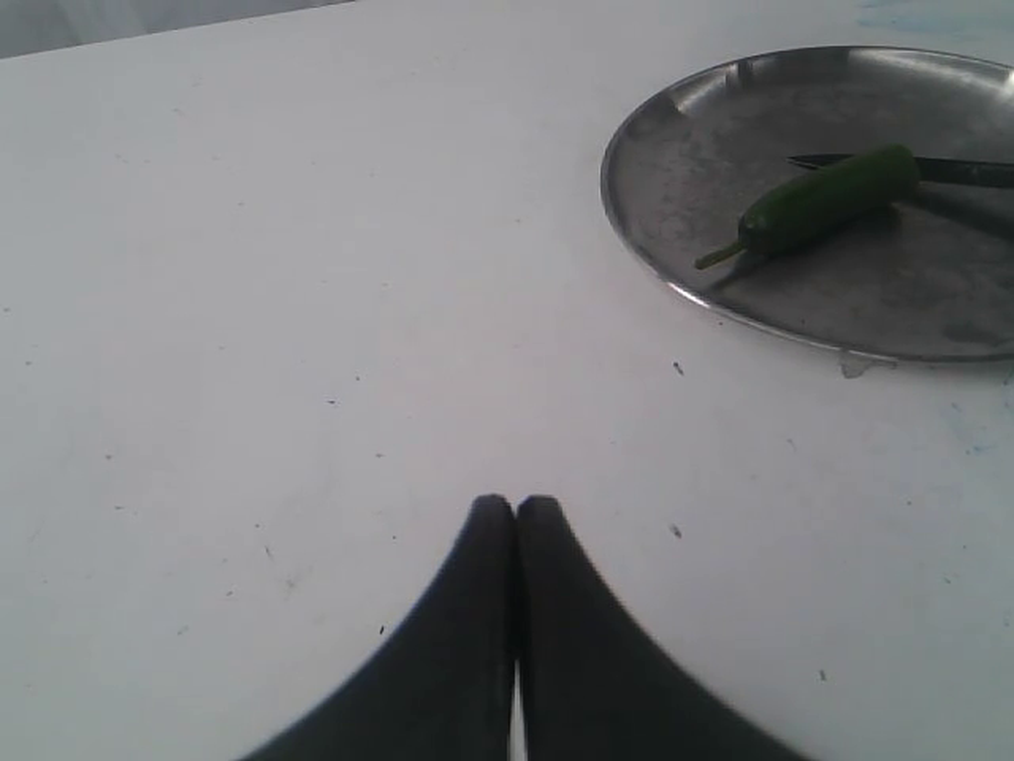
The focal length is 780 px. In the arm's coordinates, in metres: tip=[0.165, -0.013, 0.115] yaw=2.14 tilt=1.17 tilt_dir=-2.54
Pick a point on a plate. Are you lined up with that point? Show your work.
Plate: at (697, 292)
Going straight down, the gripper lands: below the image
Offset right in the image ≈ 0.074 m
Offset up in the image ≈ 0.191 m
Image right, in the arm's axes = (cos(yaw), sin(yaw)) = (cos(2.14), sin(2.14)) = (-0.539, 0.842)
Image up, in the arm's axes = (-sin(yaw), cos(yaw)) = (-0.842, -0.539)
Move = offset right × image right + offset up × image up = 0.074 × (-0.539, 0.842) + 0.191 × (-0.842, -0.539) = (-0.201, -0.041) m
Goal = tip + move = (0.165, -0.013) + (-0.201, -0.041) = (-0.036, -0.054) m
Distance to move = √((-0.201)² + (-0.041)²) = 0.205 m
Lined up (within 0.02 m)? 0.205 ≥ 0.02, so no
